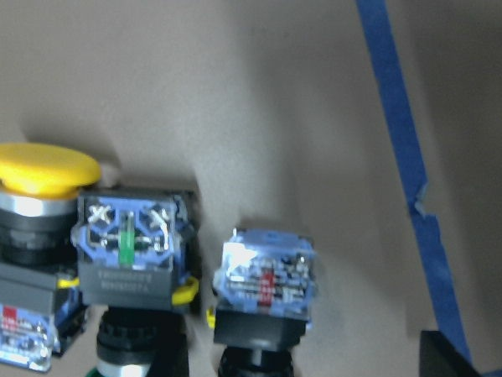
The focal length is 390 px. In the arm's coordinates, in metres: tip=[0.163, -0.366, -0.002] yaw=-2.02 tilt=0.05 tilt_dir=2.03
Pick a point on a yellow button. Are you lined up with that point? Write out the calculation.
Yellow button: at (34, 170)
Where the gripper would land: (300, 342)
Error right in the image ~ -0.087 m
Error up in the image ~ 0.075 m
Image right, in the arm's axes = (cos(yaw), sin(yaw)) = (cos(-2.02), sin(-2.02)) = (-0.434, -0.901)
Image up, in the arm's axes = (-sin(yaw), cos(yaw)) = (0.901, -0.434)
Move = error right * image right + error up * image up = -0.087 * (-0.434, -0.901) + 0.075 * (0.901, -0.434) = (0.105, 0.046) m
Target = tip + move = (0.163, -0.366) + (0.105, 0.046) = (0.268, -0.320) m
Distance to move = sqrt(0.105**2 + 0.046**2) = 0.115 m
Lined up (within 0.02 m)? 0.115 >= 0.02, so no
